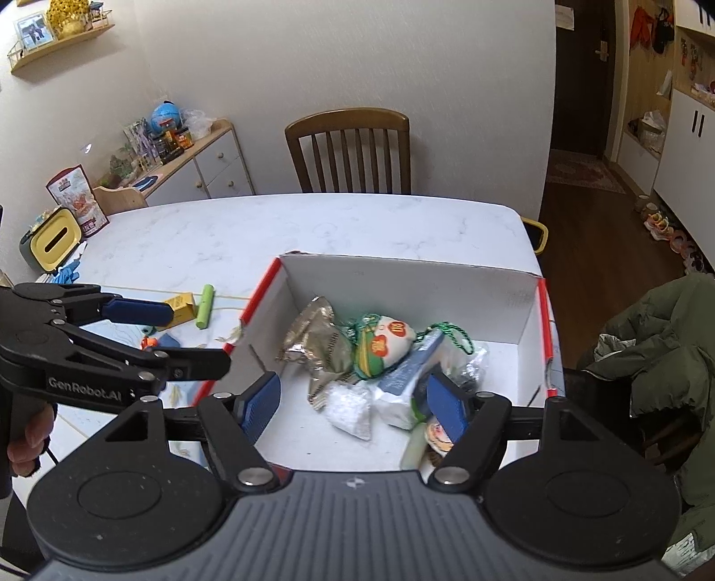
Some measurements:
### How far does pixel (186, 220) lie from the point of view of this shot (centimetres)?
70.8

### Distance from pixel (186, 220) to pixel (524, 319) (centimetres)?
72.5

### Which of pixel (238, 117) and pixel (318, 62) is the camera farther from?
pixel (238, 117)

